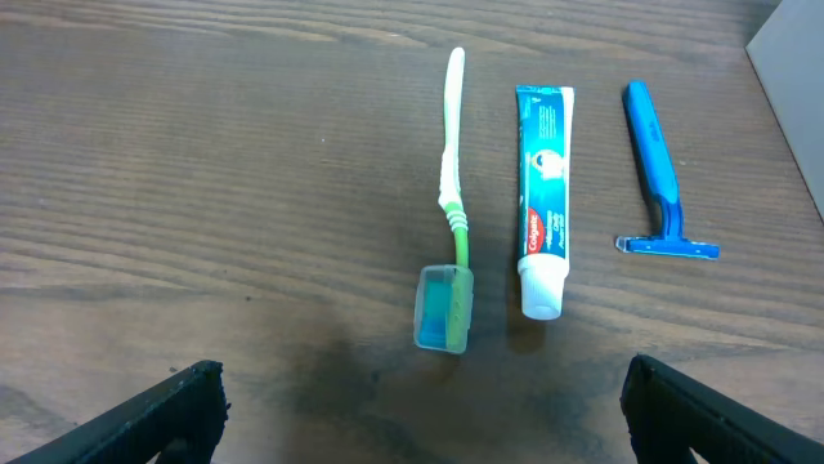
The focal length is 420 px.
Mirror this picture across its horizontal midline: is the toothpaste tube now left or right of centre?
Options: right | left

right

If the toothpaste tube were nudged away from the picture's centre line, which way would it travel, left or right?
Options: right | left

right

